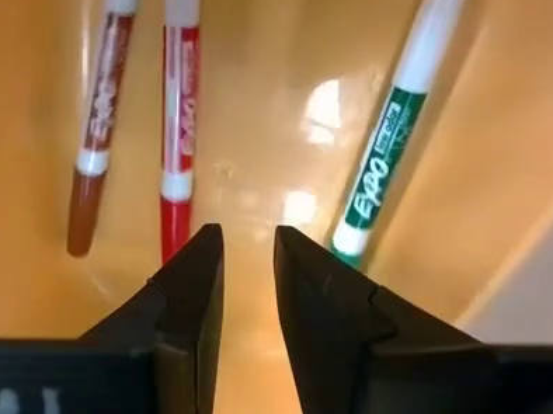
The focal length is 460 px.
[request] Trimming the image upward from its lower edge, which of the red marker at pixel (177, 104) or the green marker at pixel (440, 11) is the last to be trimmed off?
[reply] the green marker
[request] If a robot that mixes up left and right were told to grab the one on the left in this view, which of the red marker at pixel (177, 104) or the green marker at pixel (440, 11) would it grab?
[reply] the green marker
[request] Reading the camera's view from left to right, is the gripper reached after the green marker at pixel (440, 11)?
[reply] no
